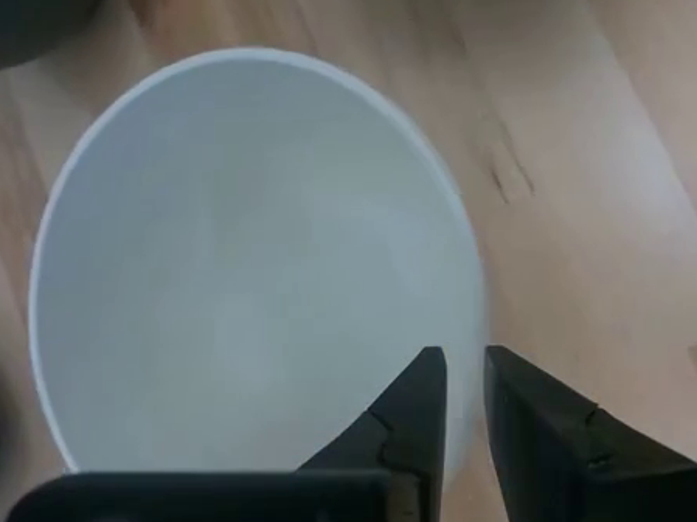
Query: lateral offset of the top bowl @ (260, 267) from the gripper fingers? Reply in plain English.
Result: Roughly 2.8in to the left.
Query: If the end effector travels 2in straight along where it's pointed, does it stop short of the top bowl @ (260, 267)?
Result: yes
